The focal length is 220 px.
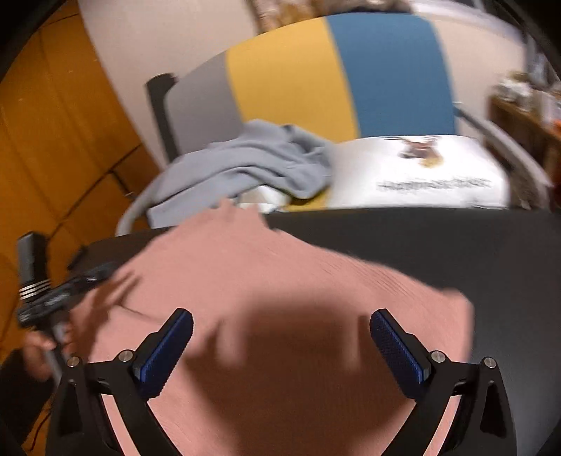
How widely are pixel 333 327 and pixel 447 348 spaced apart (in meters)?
0.087

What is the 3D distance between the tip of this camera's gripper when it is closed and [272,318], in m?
0.046

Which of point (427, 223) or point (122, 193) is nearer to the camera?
point (427, 223)

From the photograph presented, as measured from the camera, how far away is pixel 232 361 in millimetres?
152

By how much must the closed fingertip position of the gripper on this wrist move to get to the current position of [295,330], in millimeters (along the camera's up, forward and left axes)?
(-28, 26, -11)

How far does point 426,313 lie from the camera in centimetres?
12.3

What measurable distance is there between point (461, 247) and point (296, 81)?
655 millimetres

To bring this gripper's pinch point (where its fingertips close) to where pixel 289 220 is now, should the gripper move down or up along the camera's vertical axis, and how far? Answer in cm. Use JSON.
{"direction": "up", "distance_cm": 6.8}

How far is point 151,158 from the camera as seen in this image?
1.202 m

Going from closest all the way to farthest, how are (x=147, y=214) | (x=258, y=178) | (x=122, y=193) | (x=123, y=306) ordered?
(x=123, y=306) < (x=258, y=178) < (x=147, y=214) < (x=122, y=193)

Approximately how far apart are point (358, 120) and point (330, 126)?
0.094 meters

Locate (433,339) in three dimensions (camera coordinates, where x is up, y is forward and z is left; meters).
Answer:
(-0.063, 0.106, -0.103)

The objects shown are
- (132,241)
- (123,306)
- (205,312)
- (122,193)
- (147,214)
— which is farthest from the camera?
(122,193)

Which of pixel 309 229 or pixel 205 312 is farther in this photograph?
pixel 309 229

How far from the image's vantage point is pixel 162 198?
67.6cm

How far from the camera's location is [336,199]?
0.454 metres

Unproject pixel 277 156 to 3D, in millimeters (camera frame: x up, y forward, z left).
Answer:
(248, 567, 6)

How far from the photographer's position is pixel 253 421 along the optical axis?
0.374 feet

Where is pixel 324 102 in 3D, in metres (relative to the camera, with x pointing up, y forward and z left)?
(0.450, 0.558, -0.142)

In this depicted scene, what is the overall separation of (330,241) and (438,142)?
1.477ft

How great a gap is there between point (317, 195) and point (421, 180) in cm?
29.6

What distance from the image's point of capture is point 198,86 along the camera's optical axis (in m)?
0.636

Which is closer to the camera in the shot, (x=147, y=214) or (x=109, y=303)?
(x=109, y=303)

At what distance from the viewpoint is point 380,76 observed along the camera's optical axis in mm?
447

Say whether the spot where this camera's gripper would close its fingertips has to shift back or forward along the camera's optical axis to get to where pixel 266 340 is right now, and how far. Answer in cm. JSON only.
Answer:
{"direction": "forward", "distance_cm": 2.8}

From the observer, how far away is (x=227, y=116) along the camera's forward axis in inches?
26.93

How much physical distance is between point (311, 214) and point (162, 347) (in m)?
0.231
